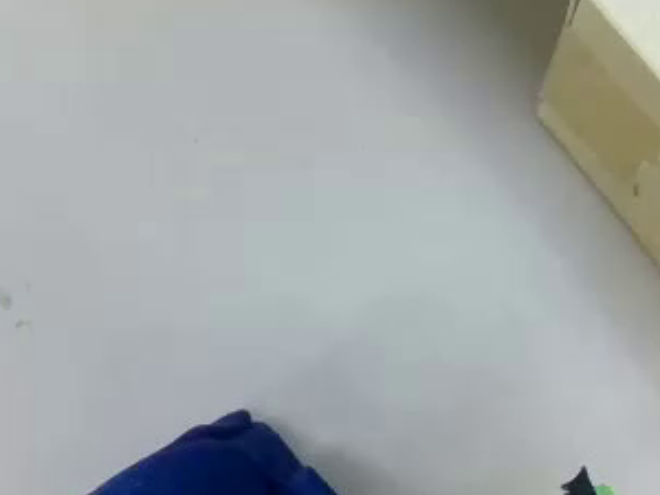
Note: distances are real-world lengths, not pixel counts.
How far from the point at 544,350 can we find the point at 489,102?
0.271 ft

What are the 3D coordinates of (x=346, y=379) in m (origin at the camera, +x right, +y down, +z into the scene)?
(0.005, 0.041, 0.246)

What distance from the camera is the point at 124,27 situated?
10.87 inches

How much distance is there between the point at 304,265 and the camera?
254mm

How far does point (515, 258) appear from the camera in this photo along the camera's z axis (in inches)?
9.75

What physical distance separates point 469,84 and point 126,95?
0.118 metres

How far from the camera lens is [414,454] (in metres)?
0.240

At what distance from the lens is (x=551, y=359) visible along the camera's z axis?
0.241 meters

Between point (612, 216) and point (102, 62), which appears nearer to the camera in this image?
point (612, 216)

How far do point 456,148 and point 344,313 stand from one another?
0.065 m

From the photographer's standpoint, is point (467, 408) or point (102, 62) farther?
point (102, 62)

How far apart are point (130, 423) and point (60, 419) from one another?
1.00 inches

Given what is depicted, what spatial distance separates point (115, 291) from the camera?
0.259 m

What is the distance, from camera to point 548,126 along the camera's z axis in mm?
248

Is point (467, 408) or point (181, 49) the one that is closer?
point (467, 408)

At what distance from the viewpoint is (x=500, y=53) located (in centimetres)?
26.0

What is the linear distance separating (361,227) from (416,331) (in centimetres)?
3.7

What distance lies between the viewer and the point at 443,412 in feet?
0.792

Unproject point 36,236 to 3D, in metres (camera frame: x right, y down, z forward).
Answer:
(-0.102, -0.004, 0.265)

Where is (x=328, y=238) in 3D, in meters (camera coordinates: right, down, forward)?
(0.000, -0.003, 0.255)

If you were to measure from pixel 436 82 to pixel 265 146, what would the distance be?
0.200ft
